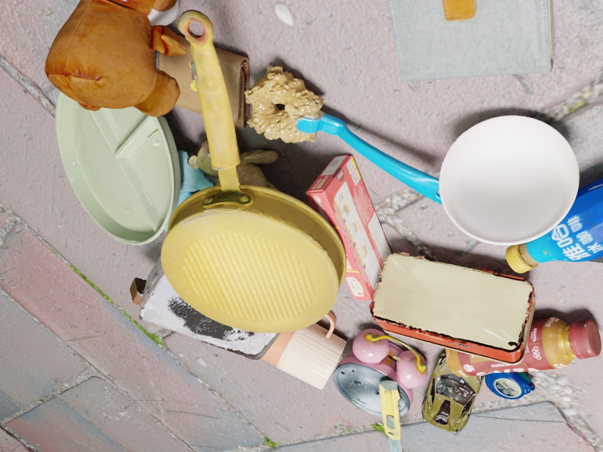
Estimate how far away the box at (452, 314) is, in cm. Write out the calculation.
Edges: (376, 286), (531, 325)
Physical span ≈ 17.5 cm
Apparent span = √((531 - 376)² + (325 - 286)²) = 160 px
Focal length ≈ 580 px
Depth = focal length · physical span / apparent span = 580 · 17.5 / 160 = 63.4 cm
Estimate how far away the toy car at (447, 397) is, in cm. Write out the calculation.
Edges: (446, 354), (422, 417)
Physical span ≈ 9.3 cm
Apparent span = √((446 - 422)² + (417 - 354)²) = 67 px
Depth = focal length · physical span / apparent span = 580 · 9.3 / 67 = 80.5 cm
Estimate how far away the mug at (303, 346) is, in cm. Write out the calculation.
Edges: (330, 311), (295, 377)
Physical span ≈ 10.8 cm
Apparent span = √((330 - 295)² + (377 - 311)²) = 75 px
Depth = focal length · physical span / apparent span = 580 · 10.8 / 75 = 83.5 cm
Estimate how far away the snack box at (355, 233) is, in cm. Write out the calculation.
Edges: (324, 168), (376, 285)
Physical span ≈ 14.4 cm
Apparent span = √((376 - 324)² + (285 - 168)²) = 128 px
Depth = focal length · physical span / apparent span = 580 · 14.4 / 128 = 65.2 cm
